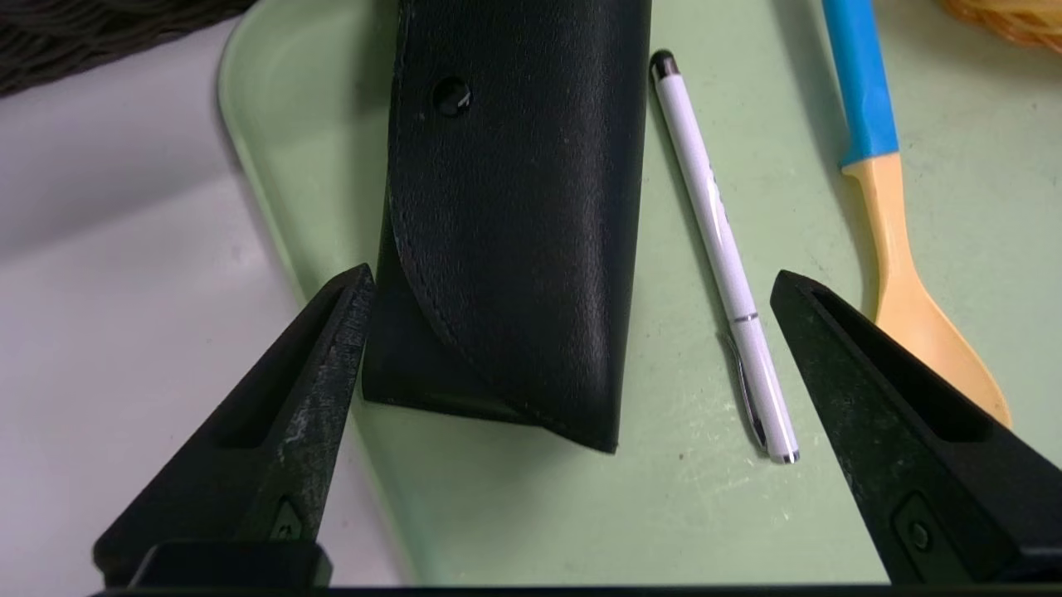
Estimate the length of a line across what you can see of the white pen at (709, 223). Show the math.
Physical span ~ 14.0 cm
Opposite edges: (657, 51), (783, 463)
Span in pixels = sqrt((783 - 657)**2 + (463 - 51)**2) = 431 px
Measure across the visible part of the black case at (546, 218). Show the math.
Physical span ~ 6.6 cm
Opposite edges: (386, 203), (637, 227)
Span in pixels = sqrt((637 - 386)**2 + (227 - 203)**2) = 252 px
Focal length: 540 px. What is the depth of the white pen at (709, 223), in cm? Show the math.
Distance from the camera = focal length * physical span / span in pixels = 540 * 14.0 / 431 = 17.5 cm
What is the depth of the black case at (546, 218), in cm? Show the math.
Distance from the camera = focal length * physical span / span in pixels = 540 * 6.6 / 252 = 14.1 cm
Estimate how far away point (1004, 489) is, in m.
0.07
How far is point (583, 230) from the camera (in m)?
0.14
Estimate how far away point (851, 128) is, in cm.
17.6
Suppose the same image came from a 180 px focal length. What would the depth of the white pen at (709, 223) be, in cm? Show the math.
Distance from the camera = focal length * physical span / span in pixels = 180 * 14.0 / 431 = 5.8 cm
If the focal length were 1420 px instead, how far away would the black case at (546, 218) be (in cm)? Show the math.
Distance from the camera = focal length * physical span / span in pixels = 1420 * 6.6 / 252 = 37.2 cm
